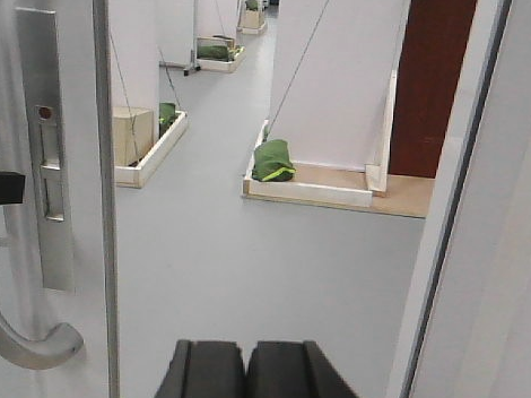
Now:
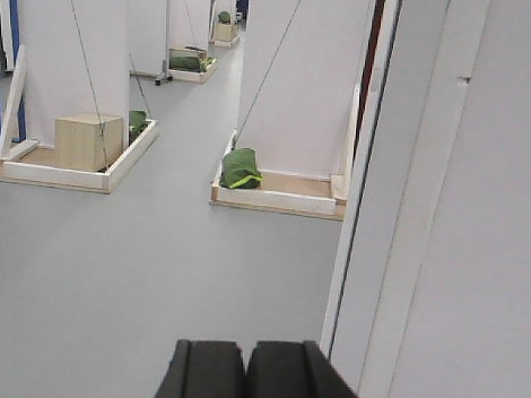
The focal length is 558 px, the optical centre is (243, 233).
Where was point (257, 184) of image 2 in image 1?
[290, 177]
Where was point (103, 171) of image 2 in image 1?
[134, 165]
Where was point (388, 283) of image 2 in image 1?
[480, 316]
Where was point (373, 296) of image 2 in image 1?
[463, 332]
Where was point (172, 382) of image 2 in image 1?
on the gripper
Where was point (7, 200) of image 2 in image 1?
hidden
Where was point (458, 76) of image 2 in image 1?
out of view
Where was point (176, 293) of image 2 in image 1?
[211, 292]
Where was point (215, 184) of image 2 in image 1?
[247, 177]
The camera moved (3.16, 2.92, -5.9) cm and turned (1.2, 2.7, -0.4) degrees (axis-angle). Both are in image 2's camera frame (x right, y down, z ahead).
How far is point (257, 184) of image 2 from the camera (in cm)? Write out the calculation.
Match in image 1: (290, 177)
Lens distortion: small
With the camera's turn undone = (290, 177) rotated by (-1.2, -2.7, 0.4) degrees = (264, 189)
Shift in x = 264 - 257 = 7 px, too small to triangulate
Depth by eye ≈ 268.1 cm
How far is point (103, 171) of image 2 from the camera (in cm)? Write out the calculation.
Match in image 1: (134, 165)
Lens distortion: small
With the camera's turn undone = (134, 165) rotated by (-1.2, -2.7, 0.4) degrees = (107, 175)
Shift in x = 107 - 103 = 4 px, too small to triangulate
Depth by eye ≈ 278.5 cm
